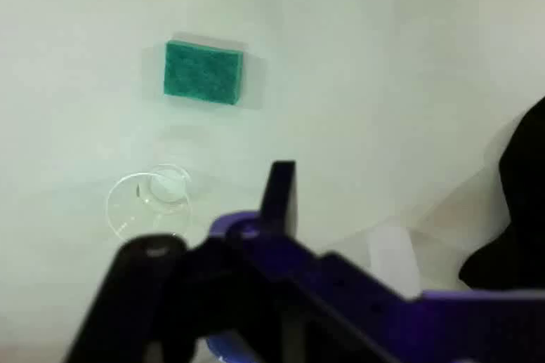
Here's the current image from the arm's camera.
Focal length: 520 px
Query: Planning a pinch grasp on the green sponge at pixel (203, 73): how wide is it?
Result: 86 mm
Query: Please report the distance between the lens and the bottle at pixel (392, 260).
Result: 580 mm
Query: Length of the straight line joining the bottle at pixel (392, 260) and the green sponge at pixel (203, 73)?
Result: 300 mm
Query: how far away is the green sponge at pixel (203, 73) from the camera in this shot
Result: 579 mm
